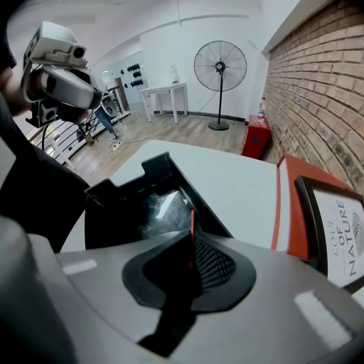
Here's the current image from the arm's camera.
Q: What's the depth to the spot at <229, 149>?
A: 144.5 cm or so.
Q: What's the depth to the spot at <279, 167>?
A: 15.5 cm or so.
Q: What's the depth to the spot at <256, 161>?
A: 18.2 cm or so.
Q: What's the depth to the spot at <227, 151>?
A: 141.3 cm or so.
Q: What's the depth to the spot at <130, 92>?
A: 264.9 cm or so.
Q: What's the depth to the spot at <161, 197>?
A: 16.6 cm or so.
